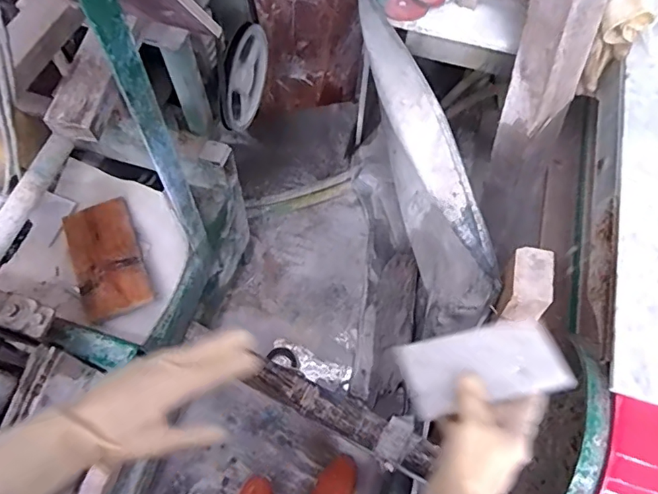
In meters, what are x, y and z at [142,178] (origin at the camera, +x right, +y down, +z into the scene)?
(-0.452, -0.166, 1.225)

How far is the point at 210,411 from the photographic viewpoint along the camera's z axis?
4.031ft

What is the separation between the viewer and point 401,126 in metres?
0.886

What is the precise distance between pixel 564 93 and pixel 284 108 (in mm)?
947

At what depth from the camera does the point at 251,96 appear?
1053 millimetres

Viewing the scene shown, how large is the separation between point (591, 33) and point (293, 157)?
0.964m

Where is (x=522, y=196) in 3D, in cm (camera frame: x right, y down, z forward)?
(37.9, -9.9, 98.6)

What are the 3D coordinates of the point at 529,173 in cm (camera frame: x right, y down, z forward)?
(38.3, -14.0, 96.3)

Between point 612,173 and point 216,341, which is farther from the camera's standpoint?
point 612,173

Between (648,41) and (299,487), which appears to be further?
(299,487)

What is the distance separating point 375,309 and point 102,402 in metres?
0.978

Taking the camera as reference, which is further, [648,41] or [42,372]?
[648,41]

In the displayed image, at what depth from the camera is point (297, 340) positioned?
1344 millimetres

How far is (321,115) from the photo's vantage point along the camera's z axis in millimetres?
1642

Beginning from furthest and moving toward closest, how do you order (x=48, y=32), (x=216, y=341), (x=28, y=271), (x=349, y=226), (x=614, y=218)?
(x=349, y=226), (x=28, y=271), (x=48, y=32), (x=614, y=218), (x=216, y=341)

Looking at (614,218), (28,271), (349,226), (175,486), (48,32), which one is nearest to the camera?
(614,218)

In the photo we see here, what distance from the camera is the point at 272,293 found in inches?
54.24

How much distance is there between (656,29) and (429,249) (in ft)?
1.744

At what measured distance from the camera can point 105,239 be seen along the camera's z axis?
3.139ft

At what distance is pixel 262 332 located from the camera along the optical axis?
1343 mm

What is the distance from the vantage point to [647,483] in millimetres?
554

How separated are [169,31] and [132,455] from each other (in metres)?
0.635

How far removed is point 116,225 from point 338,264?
64.2 centimetres
